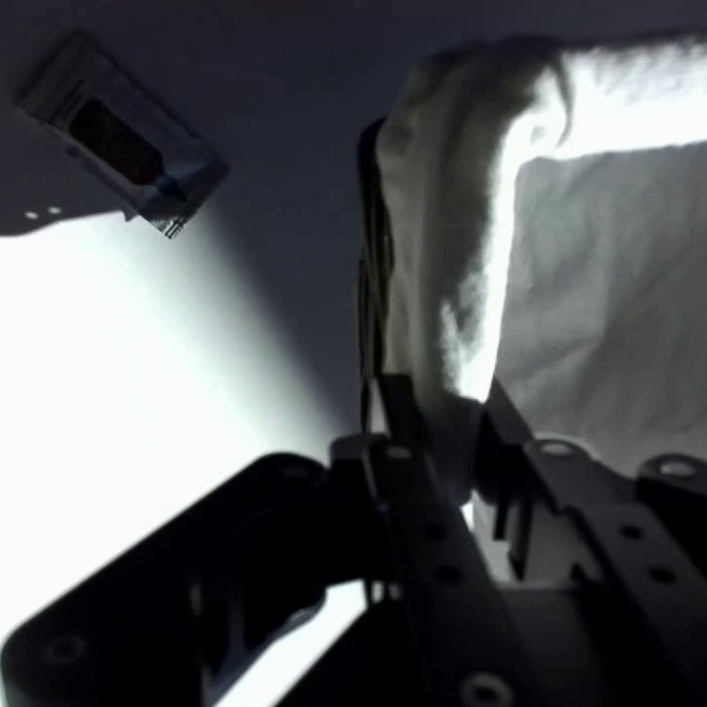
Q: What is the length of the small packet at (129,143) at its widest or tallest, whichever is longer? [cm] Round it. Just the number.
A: 8
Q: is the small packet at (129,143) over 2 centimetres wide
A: Yes.
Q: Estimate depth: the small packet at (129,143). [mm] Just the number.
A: 277
